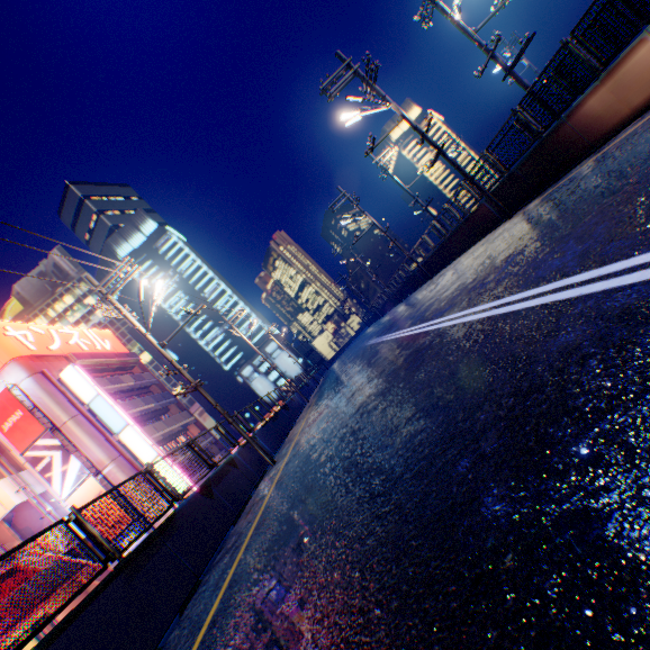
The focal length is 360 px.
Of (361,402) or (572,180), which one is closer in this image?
(361,402)

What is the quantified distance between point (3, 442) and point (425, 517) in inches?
1412

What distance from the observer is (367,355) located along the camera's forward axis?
1826 centimetres

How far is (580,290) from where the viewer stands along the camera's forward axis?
11.0 ft

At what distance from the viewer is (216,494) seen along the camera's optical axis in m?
9.78

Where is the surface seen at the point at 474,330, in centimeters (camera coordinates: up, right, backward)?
(-8, 224, -534)

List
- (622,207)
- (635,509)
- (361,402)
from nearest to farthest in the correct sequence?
1. (635,509)
2. (622,207)
3. (361,402)

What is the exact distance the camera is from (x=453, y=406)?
360 centimetres

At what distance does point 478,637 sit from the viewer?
142cm

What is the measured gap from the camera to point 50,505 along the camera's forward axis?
2546 cm

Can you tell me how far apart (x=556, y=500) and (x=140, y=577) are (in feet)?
23.2

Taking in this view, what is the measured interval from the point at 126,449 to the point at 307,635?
31548mm

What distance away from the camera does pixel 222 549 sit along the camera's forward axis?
7.83m

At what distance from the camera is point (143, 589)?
19.5 ft

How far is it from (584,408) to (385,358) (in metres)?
9.46

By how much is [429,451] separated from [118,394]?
40156mm

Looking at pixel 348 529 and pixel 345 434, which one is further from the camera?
pixel 345 434

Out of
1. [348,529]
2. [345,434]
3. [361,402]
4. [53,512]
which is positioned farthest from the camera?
[53,512]

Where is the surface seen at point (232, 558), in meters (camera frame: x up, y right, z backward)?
(-4.15, -1.64, -6.30)

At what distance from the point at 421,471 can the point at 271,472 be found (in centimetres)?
966

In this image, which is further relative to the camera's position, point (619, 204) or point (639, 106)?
point (639, 106)

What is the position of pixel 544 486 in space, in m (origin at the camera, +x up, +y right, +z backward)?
(-0.83, 1.12, -1.78)

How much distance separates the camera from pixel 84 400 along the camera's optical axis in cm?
2907
